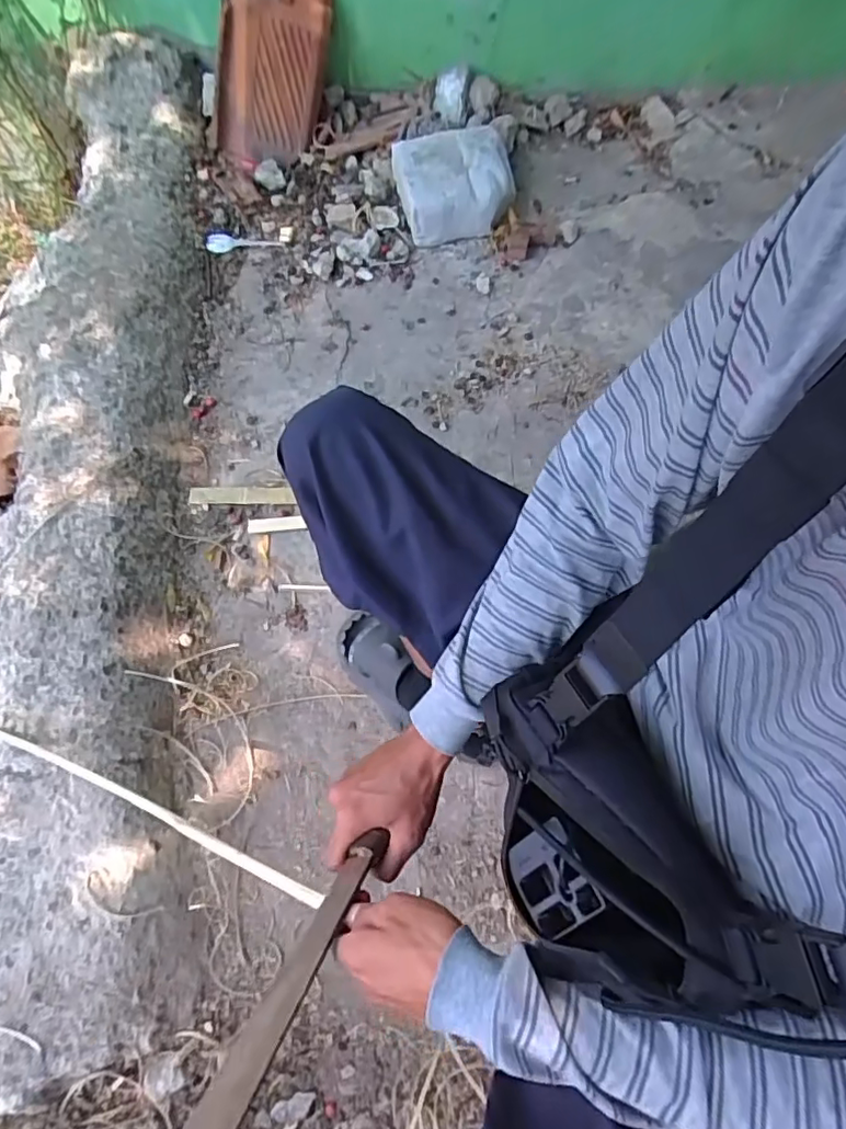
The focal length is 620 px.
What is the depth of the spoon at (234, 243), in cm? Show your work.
Edges: (204, 244), (286, 244)
Real size parallel to the image plane: about 16.4 cm
Size in the image = 286 - 204 = 82 px
Depth = focal length * real size / size in the image = 620 * 16.4 / 82 = 124.0 cm
